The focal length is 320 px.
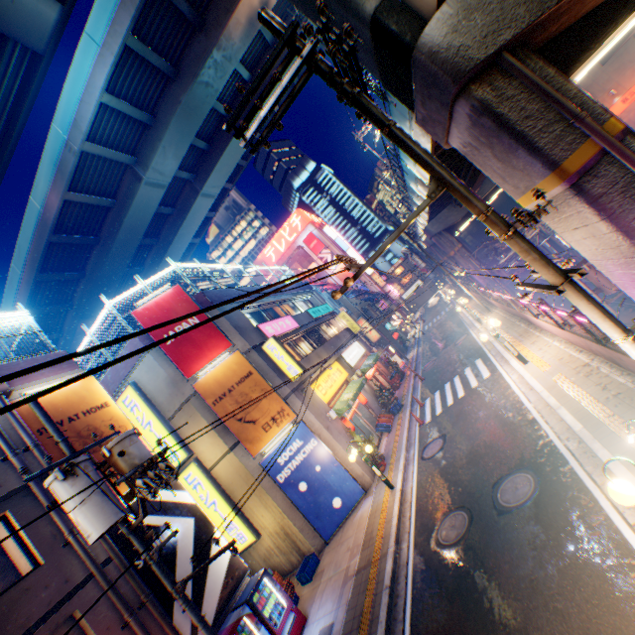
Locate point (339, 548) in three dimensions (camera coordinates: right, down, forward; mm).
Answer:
(873, 9025, 12422)

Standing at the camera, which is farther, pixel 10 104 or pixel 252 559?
pixel 10 104

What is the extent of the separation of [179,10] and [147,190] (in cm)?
1037

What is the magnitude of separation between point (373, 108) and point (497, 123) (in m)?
4.52

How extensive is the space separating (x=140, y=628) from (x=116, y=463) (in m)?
4.24

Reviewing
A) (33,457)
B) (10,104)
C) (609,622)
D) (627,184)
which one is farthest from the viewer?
(10,104)

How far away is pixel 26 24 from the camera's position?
1425cm

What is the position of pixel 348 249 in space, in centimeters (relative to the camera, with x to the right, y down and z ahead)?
(636, -1383, 6462)

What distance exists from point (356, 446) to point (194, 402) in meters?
8.26

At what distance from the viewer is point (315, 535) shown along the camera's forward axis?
44.7 feet

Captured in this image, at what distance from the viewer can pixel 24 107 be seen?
1647cm

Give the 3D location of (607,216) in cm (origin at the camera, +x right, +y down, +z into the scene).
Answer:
(631, -219, 691)

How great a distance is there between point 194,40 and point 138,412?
21146mm

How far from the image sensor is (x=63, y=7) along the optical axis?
1475 centimetres

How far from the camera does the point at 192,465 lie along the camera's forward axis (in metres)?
14.6

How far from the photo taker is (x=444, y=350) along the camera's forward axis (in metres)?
26.0

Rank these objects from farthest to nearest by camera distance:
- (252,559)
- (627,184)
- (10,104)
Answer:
(10,104) > (252,559) > (627,184)

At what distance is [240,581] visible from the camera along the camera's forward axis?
34.0ft

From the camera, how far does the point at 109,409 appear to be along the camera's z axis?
11.5 metres

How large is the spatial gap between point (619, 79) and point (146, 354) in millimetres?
45825

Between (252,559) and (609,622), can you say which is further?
(252,559)

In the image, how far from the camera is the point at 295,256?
6669 centimetres

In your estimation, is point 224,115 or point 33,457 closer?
point 33,457
